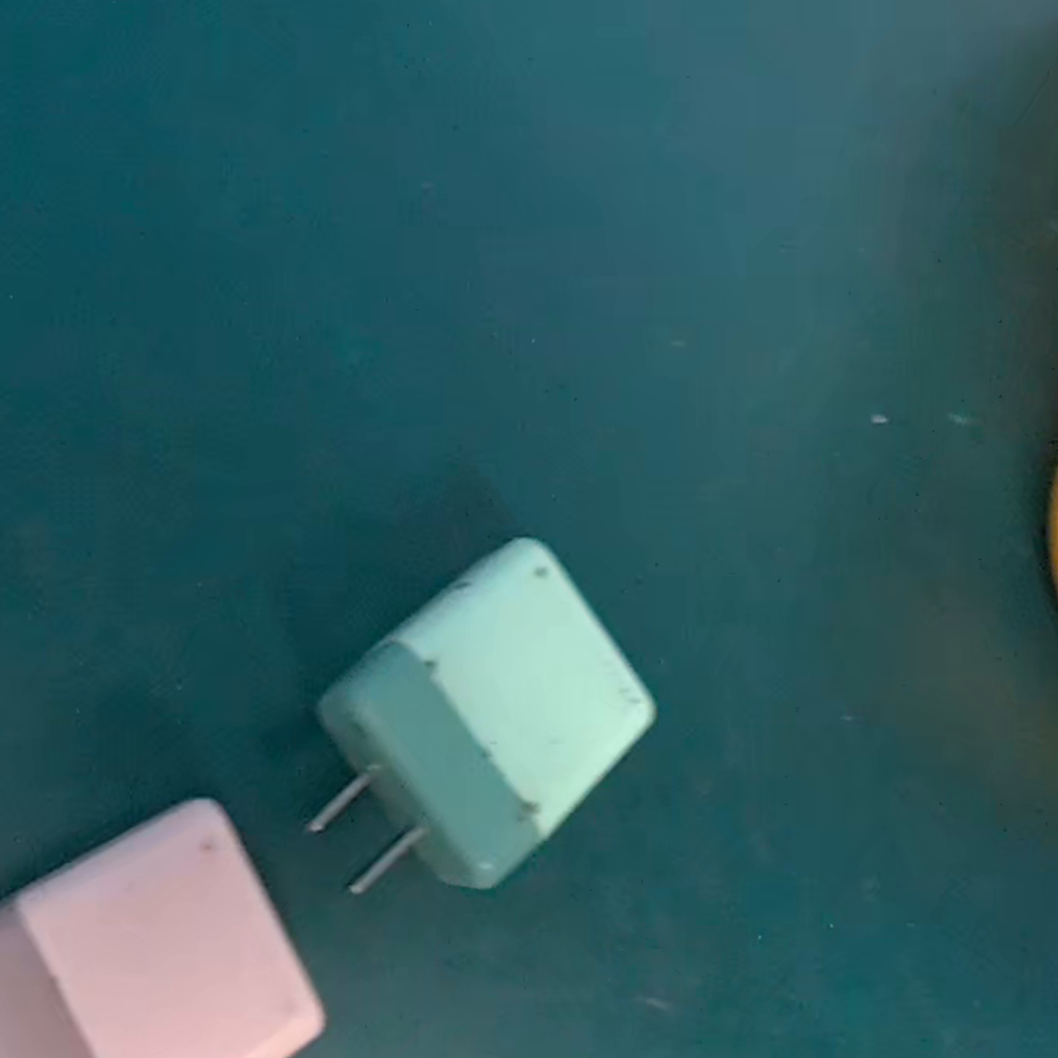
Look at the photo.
An arrow in the image starts at the pastel pink rounded-cube plastic plug located at x=156, y=986 and ends at the light teal rounded-cube plastic plug located at x=489, y=704. Ignoring vertical movement, which way does it point, left or right?
Right
Moving the light teal rounded-cube plastic plug located at x=489, y=704 only sideways to close the gap with the pastel pink rounded-cube plastic plug located at x=156, y=986, does it go right or left?
Left
Using top-left origin pixel coordinates, which of the light teal rounded-cube plastic plug located at x=489, y=704 or the pastel pink rounded-cube plastic plug located at x=156, y=986 has the maximum vertical coordinate?
The pastel pink rounded-cube plastic plug
